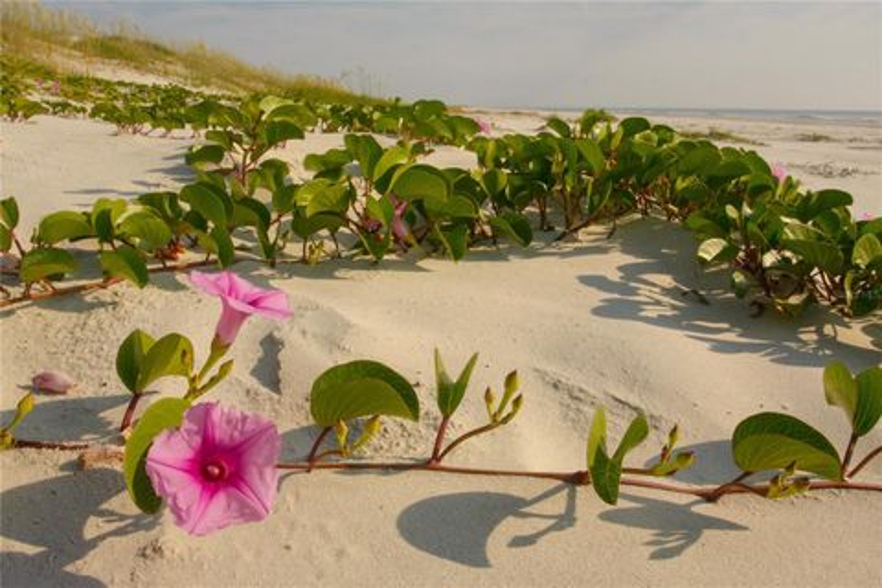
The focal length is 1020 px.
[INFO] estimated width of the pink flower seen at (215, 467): 6 centimetres
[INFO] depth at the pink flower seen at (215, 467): 48 centimetres
